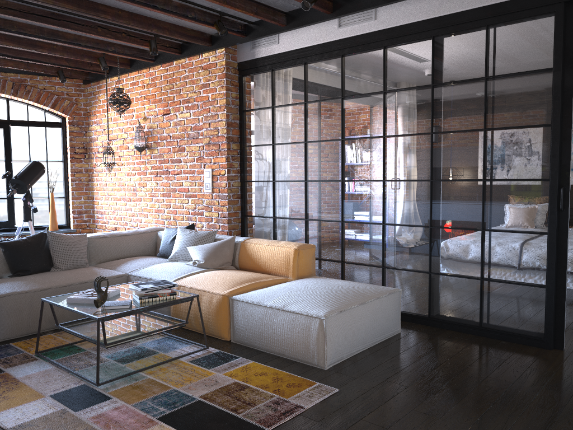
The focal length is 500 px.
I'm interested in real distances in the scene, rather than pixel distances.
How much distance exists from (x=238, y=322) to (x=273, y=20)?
264 centimetres

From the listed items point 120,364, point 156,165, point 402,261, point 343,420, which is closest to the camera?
point 343,420

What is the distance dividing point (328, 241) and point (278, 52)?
192 cm

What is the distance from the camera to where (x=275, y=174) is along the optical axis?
5.08 m

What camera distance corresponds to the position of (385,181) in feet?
14.0

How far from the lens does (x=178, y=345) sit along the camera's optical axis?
11.9ft

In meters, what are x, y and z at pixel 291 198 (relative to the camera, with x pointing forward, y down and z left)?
(4.95, -0.20, -0.05)

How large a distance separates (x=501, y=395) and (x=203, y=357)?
186 centimetres

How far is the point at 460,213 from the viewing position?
151 inches

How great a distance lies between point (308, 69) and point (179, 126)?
5.91 ft

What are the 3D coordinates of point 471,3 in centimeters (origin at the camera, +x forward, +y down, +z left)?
(366, -159, -136)

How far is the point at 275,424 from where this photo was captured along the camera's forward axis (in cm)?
244

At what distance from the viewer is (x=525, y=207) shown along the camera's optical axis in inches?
139

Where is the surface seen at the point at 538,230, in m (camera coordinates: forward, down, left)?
(3.49, 0.09, -1.77)

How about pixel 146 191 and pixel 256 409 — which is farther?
pixel 146 191

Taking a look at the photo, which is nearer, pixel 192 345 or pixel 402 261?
pixel 192 345

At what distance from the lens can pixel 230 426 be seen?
95.5 inches

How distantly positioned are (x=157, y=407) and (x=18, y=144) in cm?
4313

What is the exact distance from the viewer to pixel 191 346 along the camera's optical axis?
11.8 ft

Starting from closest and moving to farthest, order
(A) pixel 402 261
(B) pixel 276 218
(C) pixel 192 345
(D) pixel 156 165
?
1. (C) pixel 192 345
2. (A) pixel 402 261
3. (B) pixel 276 218
4. (D) pixel 156 165

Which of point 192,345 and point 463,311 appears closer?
point 192,345

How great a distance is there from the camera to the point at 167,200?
19.6ft

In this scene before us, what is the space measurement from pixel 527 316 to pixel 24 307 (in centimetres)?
377
